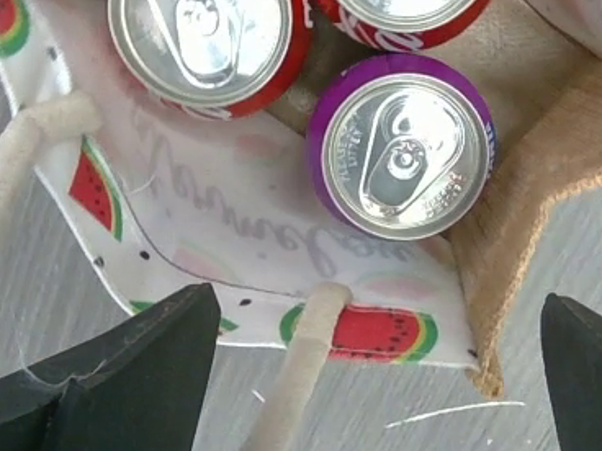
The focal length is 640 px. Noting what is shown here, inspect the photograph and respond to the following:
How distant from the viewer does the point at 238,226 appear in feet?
0.724

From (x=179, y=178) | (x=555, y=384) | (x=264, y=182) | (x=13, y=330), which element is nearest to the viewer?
(x=555, y=384)

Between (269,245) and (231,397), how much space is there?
0.178 metres

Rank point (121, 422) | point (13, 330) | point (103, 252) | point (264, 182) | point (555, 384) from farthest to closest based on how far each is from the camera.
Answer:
point (13, 330) → point (264, 182) → point (103, 252) → point (555, 384) → point (121, 422)

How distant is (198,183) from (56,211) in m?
0.153

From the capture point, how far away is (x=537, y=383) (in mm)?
346

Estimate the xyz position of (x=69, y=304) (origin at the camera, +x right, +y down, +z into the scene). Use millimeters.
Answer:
(-123, 43, 361)

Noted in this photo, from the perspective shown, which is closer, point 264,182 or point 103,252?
point 103,252

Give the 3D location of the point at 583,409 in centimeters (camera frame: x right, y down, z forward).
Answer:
(5.2, 3.4, 11.2)

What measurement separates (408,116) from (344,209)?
1.44 inches

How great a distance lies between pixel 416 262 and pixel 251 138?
0.271ft

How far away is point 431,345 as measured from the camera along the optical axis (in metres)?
0.185

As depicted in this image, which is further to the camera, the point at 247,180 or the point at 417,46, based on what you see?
the point at 247,180

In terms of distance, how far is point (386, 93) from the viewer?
198 mm

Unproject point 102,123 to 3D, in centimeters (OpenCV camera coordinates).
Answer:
(-5.8, -3.0, 19.9)

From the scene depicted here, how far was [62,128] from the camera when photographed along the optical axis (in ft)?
0.594

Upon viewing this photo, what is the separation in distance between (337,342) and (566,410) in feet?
0.225

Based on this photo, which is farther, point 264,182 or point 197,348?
point 264,182

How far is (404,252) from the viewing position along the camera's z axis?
0.751 feet

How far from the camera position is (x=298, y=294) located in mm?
201

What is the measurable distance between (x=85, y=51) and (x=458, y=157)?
0.120 m

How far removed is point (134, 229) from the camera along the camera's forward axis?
198 mm

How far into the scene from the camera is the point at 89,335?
0.366 metres
